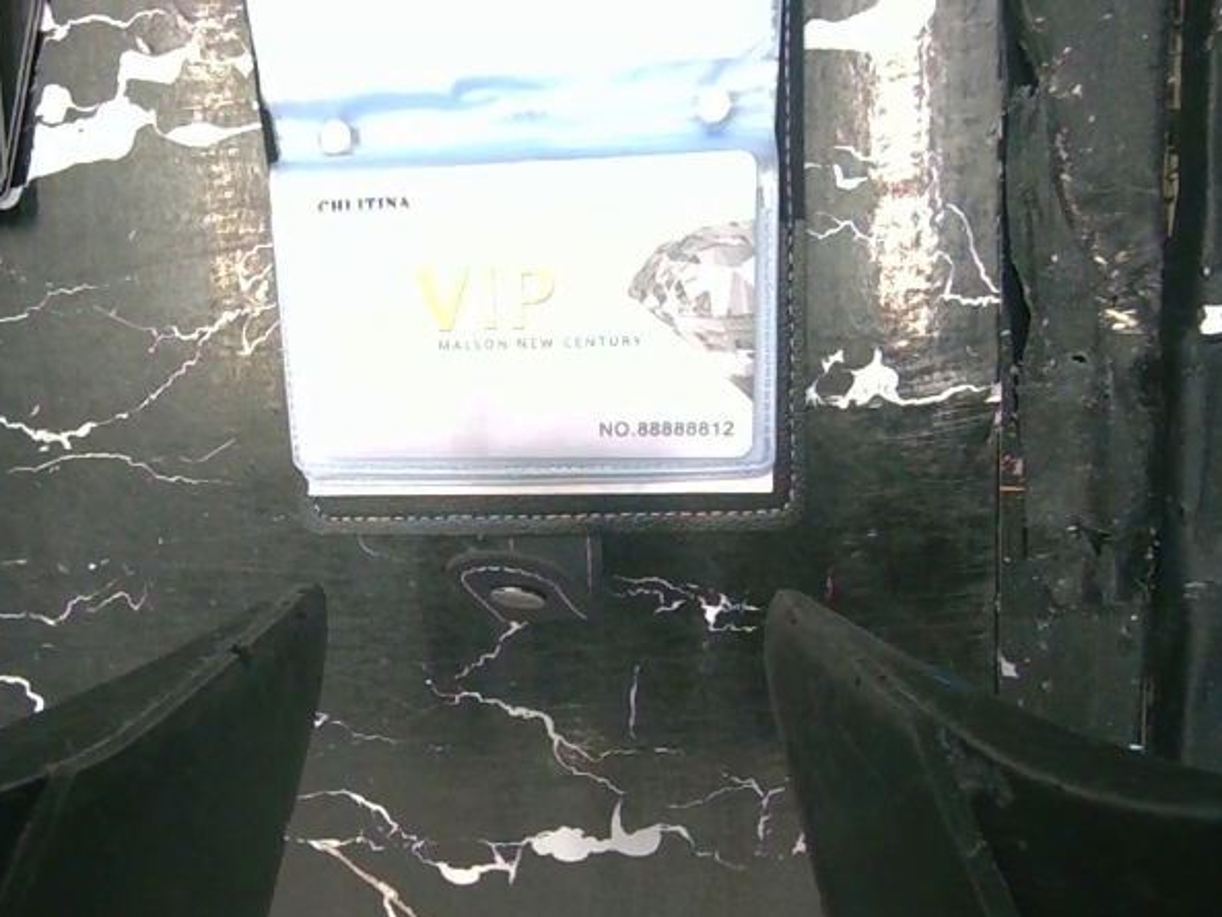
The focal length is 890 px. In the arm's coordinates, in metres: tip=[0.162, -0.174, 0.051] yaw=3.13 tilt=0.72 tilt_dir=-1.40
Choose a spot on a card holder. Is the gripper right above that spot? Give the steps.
Card holder: pixel (536, 176)
Spot straight below the gripper: (570, 557)
Gap right in the image ≈ -0.005 m
Gap up in the image ≈ 0.073 m
Image right, in the arm's axes = (cos(yaw), sin(yaw)) = (cos(3.13), sin(3.13)) = (-1.000, 0.012)
Image up, in the arm's axes = (-sin(yaw), cos(yaw)) = (-0.012, -1.000)
Move = gap right * image right + gap up * image up = -0.005 * (-1.000, 0.012) + 0.073 * (-0.012, -1.000) = (0.004, -0.073) m
New position = tip + move = (0.162, -0.174) + (0.004, -0.073) = (0.166, -0.247) m
Distance to move = sqrt(0.004^2 + (-0.073)^2) = 0.073 m
Lined up (within 0.02 m)? 0.073 >= 0.02, so no
